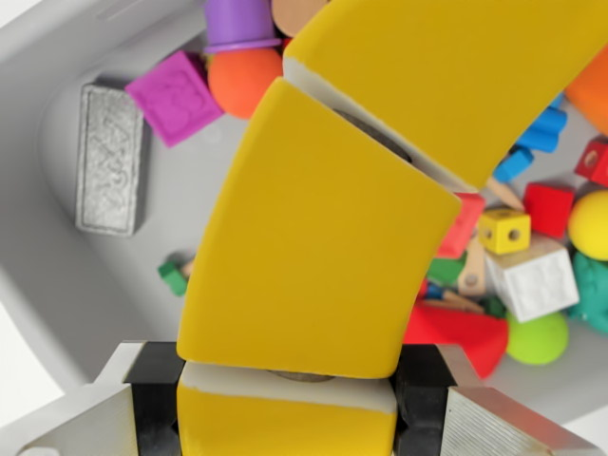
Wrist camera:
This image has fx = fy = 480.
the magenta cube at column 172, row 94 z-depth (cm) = 37.6
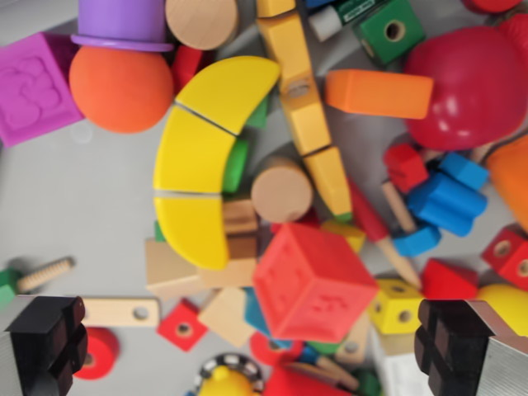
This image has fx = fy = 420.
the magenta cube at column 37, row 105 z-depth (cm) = 26.1
